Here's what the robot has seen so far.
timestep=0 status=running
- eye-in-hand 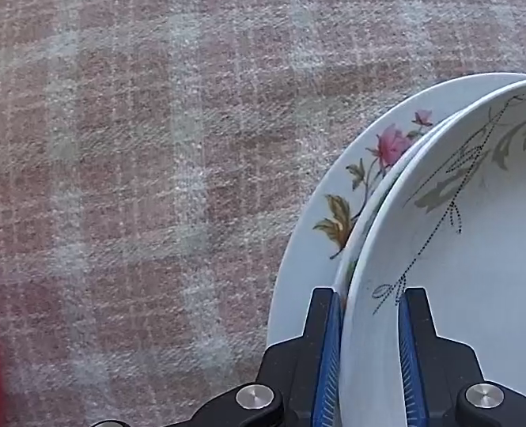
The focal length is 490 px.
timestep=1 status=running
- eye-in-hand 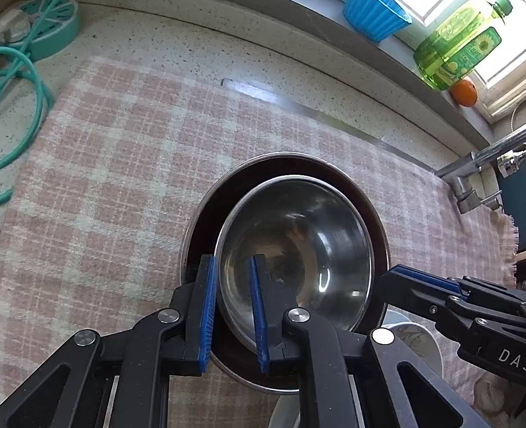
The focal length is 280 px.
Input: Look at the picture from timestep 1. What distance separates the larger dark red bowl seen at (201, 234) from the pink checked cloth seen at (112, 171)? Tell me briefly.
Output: Straight line: 0.107 m.
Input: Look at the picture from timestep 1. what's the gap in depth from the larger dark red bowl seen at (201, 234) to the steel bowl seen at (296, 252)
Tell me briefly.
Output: Estimated 0.045 m.
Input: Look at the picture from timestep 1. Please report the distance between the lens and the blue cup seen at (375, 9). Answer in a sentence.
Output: It's about 0.288 m away.
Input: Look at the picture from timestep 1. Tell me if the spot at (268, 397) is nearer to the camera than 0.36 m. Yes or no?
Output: Yes
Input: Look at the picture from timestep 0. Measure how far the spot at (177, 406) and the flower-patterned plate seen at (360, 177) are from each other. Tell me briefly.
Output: Estimated: 0.102 m.
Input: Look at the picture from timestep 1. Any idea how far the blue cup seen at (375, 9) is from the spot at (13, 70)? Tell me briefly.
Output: Roughly 0.468 m in a straight line.
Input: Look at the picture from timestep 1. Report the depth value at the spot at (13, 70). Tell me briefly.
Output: Maybe 0.167 m.
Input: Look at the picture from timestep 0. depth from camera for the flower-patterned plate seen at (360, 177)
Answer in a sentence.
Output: It's about 0.150 m away.
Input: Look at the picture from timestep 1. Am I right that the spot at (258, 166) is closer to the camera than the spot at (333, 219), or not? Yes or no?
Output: Yes
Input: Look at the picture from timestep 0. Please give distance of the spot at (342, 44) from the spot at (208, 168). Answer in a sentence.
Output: My estimate is 0.072 m.
